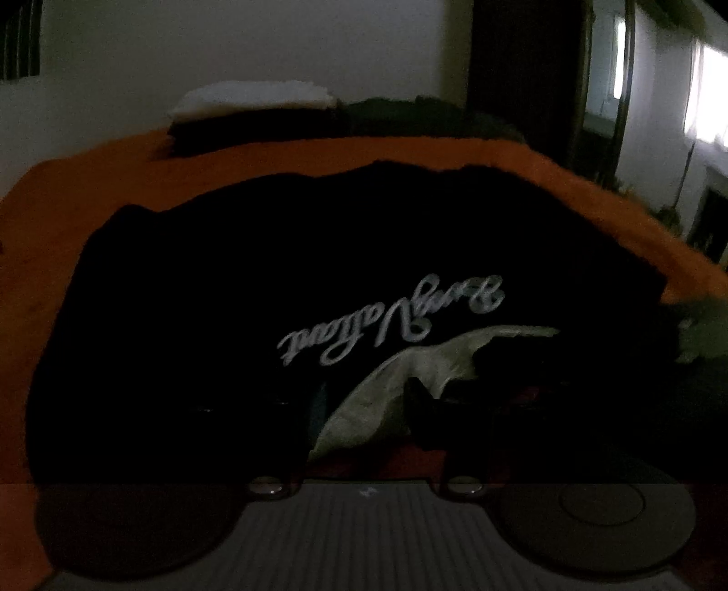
the point at x=361, y=94 depth value: 110.6 cm
the point at x=345, y=96 depth value: 108.6 cm
the point at x=339, y=531 depth value: 5.2 cm
